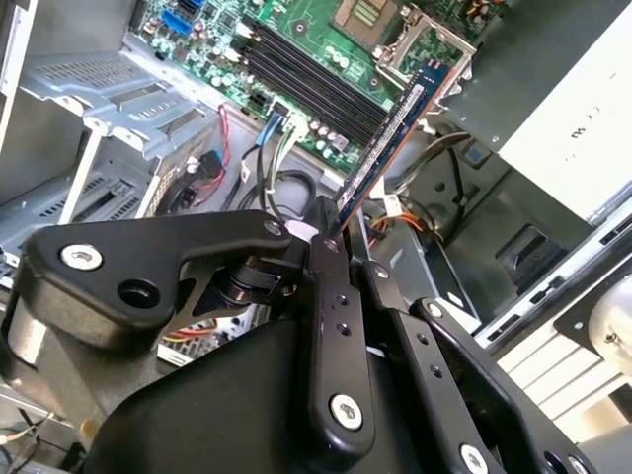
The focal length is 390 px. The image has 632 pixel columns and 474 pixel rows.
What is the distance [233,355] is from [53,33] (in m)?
0.269

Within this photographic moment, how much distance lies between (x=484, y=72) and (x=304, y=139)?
15.5 centimetres

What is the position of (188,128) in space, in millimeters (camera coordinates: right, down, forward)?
(-95, -80, 291)

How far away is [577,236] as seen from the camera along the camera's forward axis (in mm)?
251

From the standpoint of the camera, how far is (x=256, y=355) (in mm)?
74

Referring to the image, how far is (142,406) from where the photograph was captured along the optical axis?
0.055 metres

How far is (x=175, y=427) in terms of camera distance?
0.054 meters

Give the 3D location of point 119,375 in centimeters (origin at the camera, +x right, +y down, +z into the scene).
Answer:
(-3.3, 2.3, 6.5)

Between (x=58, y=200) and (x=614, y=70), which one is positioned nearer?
(x=614, y=70)

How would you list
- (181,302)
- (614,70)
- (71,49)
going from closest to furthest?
(181,302), (614,70), (71,49)

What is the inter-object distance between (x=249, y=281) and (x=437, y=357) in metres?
0.050

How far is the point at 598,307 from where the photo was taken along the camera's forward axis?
1.440 ft

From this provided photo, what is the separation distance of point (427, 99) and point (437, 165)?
0.259 meters

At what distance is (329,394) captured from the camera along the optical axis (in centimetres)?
6.4

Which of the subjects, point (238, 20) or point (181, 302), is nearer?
point (181, 302)

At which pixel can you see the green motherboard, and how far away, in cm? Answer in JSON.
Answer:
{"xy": [297, 30], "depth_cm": 31.7}

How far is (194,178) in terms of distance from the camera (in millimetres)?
313

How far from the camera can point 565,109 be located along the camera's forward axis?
0.205 m

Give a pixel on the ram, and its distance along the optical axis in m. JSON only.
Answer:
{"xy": [395, 133], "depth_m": 0.135}
